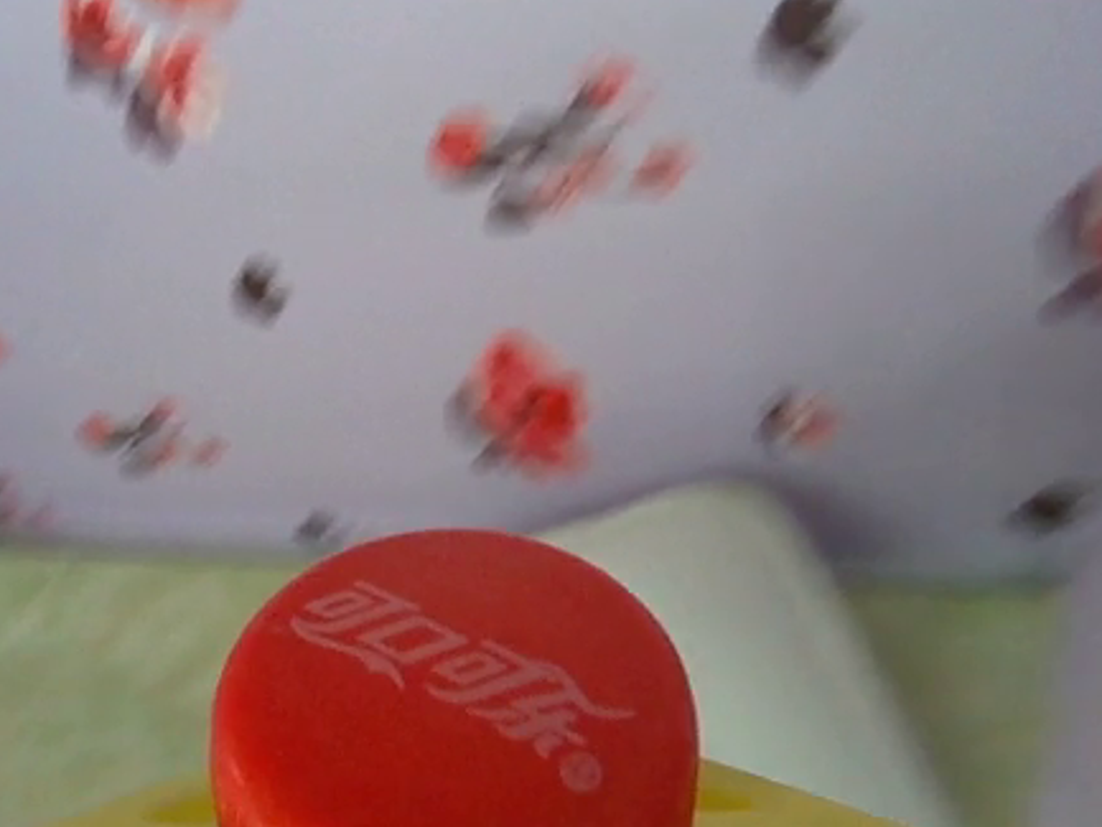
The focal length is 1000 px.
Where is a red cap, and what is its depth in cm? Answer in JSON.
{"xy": [456, 729], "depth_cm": 6.5}
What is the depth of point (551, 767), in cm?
6.2
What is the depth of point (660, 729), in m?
0.065
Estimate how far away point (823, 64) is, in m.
0.404
